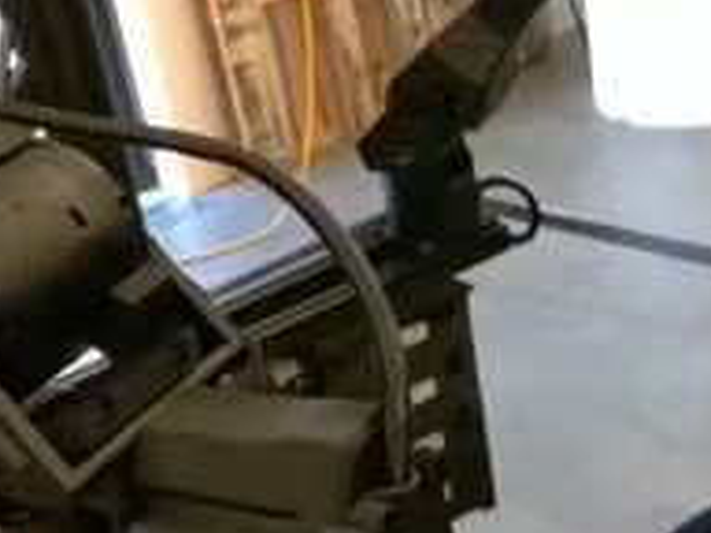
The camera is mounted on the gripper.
Along the camera's viewing axis, the spot at (309, 123) is 13.1ft out.
Measured from the camera, the spot at (561, 79) is 14.5ft away.
For the spot at (475, 105) versus the spot at (209, 9), the deeper object is the spot at (209, 9).
Comparing how far the spot at (412, 471) and the spot at (683, 75) are from the camera, the nearer is the spot at (412, 471).
The photo places the spot at (353, 349) at a depth of 2.7ft.
Going straight from the spot at (683, 75) to the spot at (309, 123) covers 3.5ft.
